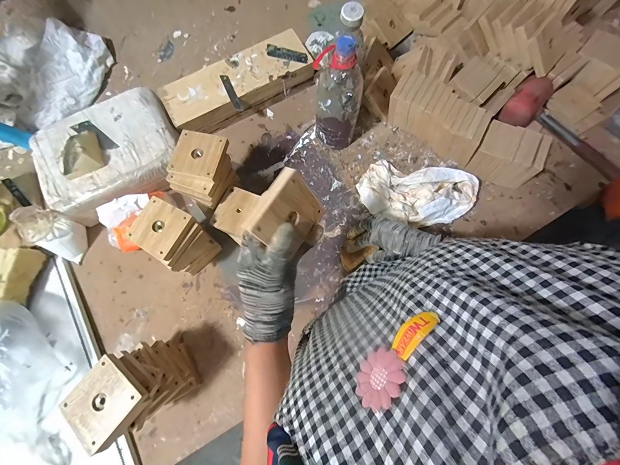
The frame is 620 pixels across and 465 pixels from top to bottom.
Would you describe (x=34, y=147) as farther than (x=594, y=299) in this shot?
Yes

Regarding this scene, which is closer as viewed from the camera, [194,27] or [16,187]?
[16,187]

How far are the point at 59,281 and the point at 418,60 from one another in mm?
904

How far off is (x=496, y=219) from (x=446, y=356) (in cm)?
51.5

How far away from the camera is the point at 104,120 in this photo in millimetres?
570

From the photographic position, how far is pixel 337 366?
0.713 feet

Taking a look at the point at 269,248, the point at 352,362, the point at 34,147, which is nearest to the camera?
the point at 352,362

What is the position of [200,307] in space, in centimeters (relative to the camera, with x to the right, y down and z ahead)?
(-22.0, 15.1, 56.1)

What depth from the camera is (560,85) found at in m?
0.631

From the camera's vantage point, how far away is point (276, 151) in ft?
2.150

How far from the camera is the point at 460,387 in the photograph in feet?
0.528

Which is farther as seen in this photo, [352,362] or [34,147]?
[34,147]

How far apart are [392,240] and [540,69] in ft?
1.671

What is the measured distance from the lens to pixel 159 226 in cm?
45.5

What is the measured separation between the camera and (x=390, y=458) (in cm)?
15.1

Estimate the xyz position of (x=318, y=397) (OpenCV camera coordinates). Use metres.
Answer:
(0.006, 0.122, 0.206)

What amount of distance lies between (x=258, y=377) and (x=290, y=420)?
116mm

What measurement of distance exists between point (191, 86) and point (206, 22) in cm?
28.1

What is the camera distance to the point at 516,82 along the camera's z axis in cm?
60.3

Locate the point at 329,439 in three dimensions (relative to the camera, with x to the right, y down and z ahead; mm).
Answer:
(12, 131, 177)

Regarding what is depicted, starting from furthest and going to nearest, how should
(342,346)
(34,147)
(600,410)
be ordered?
1. (34,147)
2. (342,346)
3. (600,410)

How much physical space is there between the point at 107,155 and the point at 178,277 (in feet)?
0.907

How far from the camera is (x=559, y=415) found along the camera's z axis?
0.368 feet
